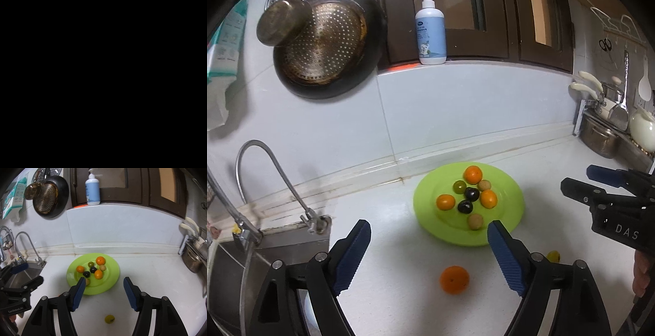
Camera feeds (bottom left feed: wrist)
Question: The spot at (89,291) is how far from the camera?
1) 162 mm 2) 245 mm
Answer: 2

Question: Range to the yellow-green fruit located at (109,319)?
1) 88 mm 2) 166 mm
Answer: 2

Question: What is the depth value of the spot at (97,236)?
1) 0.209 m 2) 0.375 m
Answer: 2

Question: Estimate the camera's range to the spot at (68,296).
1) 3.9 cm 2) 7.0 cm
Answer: 2

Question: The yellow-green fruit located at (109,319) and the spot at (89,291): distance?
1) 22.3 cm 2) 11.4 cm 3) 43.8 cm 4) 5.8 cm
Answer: 2

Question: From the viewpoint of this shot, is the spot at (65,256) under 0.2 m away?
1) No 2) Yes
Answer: 1

